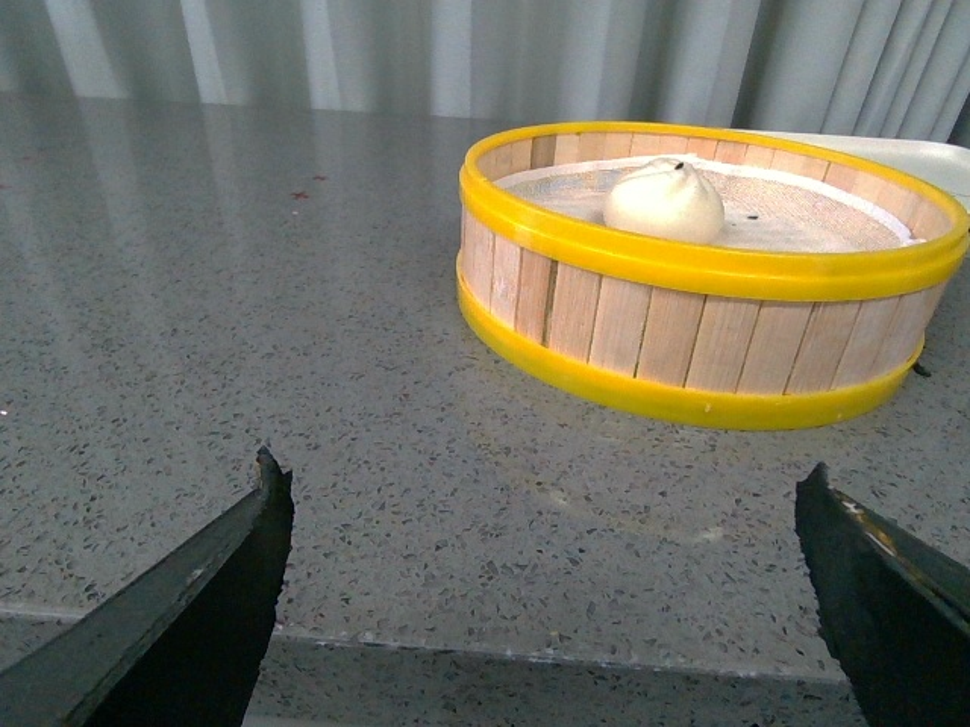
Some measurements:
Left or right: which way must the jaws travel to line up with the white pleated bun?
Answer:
Going by the photo, right.
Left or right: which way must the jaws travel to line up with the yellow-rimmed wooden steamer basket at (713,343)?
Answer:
Going by the photo, right.
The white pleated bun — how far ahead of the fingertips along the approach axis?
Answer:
Around 8.1 inches to go.
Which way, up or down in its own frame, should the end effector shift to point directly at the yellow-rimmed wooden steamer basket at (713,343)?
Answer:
It's down.
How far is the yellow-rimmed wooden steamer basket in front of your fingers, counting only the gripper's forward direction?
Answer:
4.1 inches forward.
